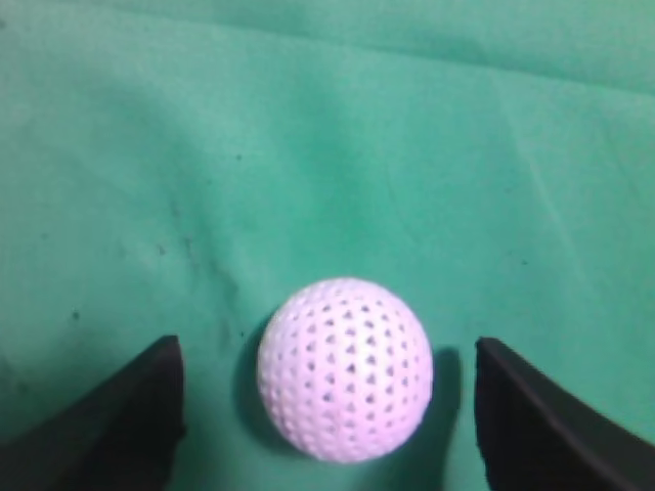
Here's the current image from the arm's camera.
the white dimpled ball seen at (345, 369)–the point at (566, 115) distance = 90 mm
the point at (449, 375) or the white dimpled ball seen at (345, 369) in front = The white dimpled ball seen at (345, 369)
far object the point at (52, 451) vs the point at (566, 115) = The point at (566, 115)
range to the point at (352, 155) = 134 mm
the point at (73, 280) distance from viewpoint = 136 mm
